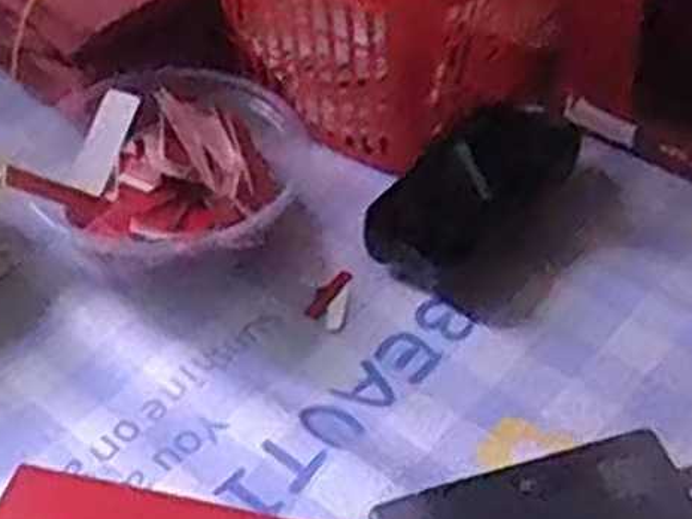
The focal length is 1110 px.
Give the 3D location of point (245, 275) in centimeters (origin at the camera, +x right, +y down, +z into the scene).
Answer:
(-4.2, 0.6, 46.7)

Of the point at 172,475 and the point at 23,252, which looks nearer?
the point at 172,475

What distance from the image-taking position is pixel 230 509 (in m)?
0.382

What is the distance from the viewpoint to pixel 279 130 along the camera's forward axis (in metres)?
0.491

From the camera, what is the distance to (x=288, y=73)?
508 mm

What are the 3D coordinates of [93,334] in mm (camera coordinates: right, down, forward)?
(-100, 30, 436)

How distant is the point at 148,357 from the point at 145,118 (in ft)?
0.388

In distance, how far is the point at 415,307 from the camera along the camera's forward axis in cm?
45.2

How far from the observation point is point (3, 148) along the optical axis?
516 mm

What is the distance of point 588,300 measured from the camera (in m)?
0.458

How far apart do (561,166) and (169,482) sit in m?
0.225

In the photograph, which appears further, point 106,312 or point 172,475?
point 106,312

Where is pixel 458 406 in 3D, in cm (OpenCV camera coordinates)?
(4.1, 5.4, 41.6)

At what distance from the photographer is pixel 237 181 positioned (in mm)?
443

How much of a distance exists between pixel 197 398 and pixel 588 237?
183 mm

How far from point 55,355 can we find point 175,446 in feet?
0.213

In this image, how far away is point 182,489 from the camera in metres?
0.389

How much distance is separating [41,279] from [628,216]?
0.841 feet

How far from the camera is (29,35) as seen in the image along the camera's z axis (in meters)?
0.498

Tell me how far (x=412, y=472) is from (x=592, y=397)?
7.7 centimetres
